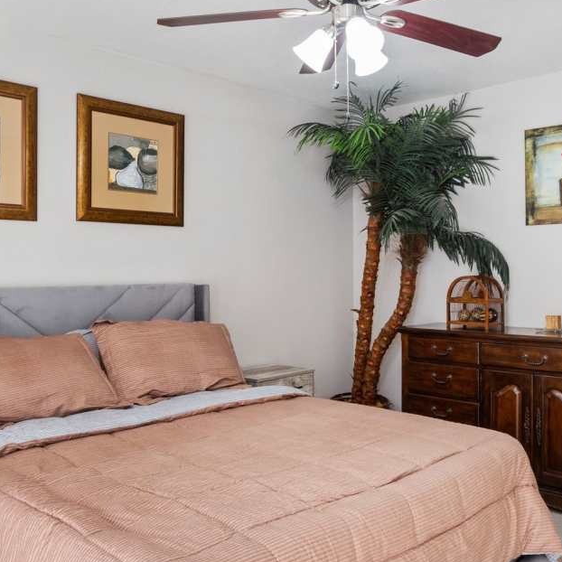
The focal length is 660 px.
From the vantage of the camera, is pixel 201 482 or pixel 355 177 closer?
pixel 201 482

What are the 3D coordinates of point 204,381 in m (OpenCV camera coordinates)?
(-0.36, 0.49, 3.17)

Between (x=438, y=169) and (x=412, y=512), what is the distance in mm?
2795

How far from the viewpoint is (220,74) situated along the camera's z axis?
4.11m

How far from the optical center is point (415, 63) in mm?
3800

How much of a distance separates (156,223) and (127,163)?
36 centimetres

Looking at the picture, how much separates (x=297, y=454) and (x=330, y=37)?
4.86 ft

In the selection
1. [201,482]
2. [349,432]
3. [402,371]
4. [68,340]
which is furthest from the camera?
[402,371]

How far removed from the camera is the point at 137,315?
12.0 feet

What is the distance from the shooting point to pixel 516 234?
13.4 ft

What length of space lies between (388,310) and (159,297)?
183 cm

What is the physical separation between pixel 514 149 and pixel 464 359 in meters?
1.40

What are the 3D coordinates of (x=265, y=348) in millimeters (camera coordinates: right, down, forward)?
(-101, 452, 4383)

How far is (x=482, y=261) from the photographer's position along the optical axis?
409 centimetres

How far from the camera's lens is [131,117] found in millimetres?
3764

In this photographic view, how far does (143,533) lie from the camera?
1.53 meters

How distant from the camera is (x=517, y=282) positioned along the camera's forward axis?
407cm

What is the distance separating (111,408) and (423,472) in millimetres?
1476

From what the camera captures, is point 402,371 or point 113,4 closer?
point 113,4

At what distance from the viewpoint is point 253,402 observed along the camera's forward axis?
298 centimetres

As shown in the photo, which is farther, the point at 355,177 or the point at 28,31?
the point at 355,177

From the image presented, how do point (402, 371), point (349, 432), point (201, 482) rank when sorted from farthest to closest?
point (402, 371), point (349, 432), point (201, 482)

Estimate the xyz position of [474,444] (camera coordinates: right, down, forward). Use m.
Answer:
(0.67, 0.57, 2.19)
